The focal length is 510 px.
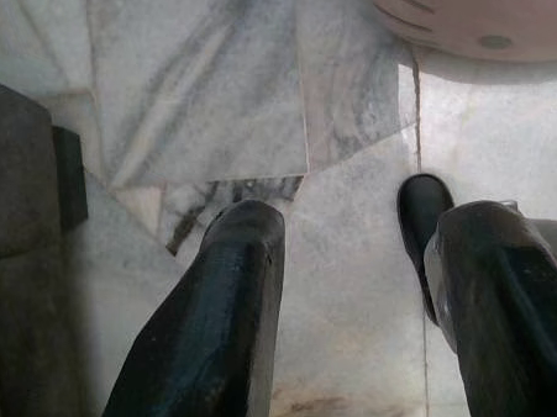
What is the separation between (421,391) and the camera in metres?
0.64

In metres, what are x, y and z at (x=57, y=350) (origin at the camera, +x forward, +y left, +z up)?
(0.626, 0.260, -0.168)

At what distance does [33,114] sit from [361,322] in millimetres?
467

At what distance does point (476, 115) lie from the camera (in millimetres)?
579

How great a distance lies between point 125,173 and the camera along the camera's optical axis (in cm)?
70.5

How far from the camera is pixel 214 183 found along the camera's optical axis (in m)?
0.68

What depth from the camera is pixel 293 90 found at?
636 mm

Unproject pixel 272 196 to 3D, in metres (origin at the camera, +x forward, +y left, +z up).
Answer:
(0.659, 0.007, 0.017)

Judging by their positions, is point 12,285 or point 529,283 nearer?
point 529,283

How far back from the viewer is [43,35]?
0.71m

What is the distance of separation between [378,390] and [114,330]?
14.77 inches

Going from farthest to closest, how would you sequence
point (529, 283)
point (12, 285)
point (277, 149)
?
1. point (277, 149)
2. point (12, 285)
3. point (529, 283)

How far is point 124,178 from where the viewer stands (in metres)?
0.71

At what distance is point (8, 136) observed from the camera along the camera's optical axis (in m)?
0.55

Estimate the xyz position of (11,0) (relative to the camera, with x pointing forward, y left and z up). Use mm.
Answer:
(723, 369, 291)

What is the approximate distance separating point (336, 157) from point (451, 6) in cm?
26.8

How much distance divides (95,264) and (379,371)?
0.42 meters

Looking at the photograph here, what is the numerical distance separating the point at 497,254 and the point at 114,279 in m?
0.71

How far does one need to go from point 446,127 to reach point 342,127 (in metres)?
0.13

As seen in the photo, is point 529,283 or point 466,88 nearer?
point 529,283

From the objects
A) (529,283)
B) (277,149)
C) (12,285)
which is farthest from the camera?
(277,149)

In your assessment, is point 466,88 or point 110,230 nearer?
point 466,88

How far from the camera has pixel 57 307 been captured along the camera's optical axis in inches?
24.82
